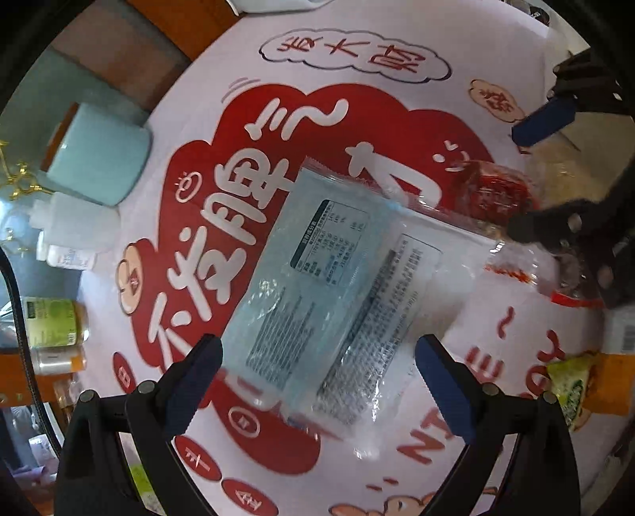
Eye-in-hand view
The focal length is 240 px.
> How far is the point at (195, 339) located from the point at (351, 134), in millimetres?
about 202 mm
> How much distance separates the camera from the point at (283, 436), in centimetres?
about 15.1 cm
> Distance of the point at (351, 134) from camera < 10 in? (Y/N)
Y
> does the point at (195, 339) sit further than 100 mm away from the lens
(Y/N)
Y
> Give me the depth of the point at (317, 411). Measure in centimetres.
about 11.8 cm
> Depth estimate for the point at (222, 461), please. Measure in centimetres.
about 16.3 cm
